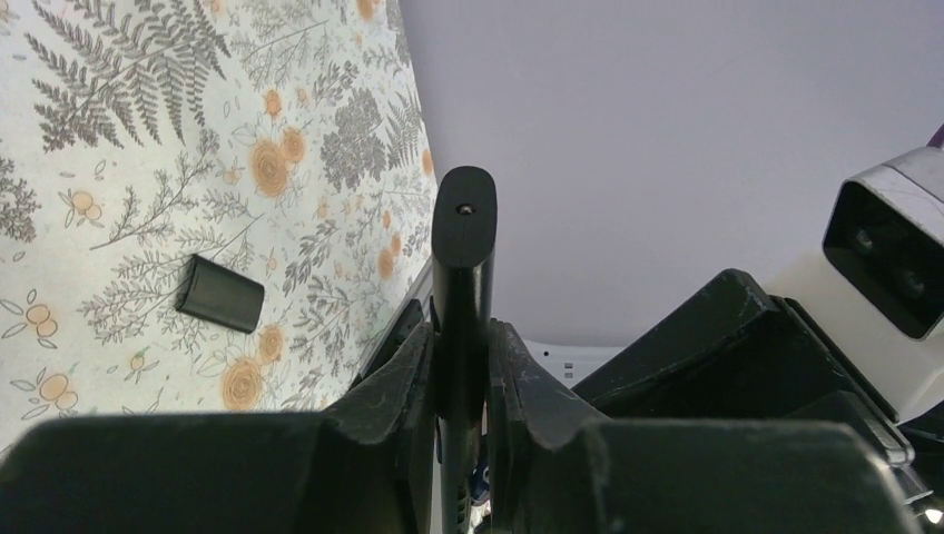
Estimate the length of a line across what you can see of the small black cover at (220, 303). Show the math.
Real span ≈ 3.7 cm
Opposite edges: (214, 322), (231, 271)
Span in pixels = √((231 − 214)² + (322 − 271)²) = 54 px
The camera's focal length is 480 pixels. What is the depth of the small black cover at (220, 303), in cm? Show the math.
Depth = focal length × real span ÷ span in pixels = 480 × 3.7 ÷ 54 = 32.9 cm
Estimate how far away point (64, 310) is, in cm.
23.8
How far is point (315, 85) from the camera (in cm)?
45.3
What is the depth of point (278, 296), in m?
0.395
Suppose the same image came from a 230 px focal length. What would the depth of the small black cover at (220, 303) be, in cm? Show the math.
Depth = focal length × real span ÷ span in pixels = 230 × 3.7 ÷ 54 = 15.8 cm
